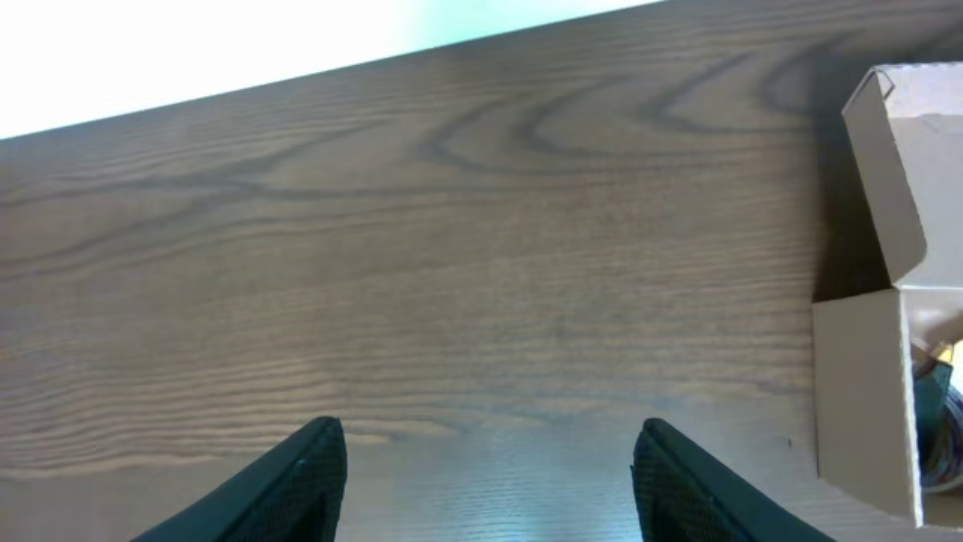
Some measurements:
<question>Are my finger tips less than 70 cm off from the box @ x=905, y=107?</question>
<answer>yes</answer>
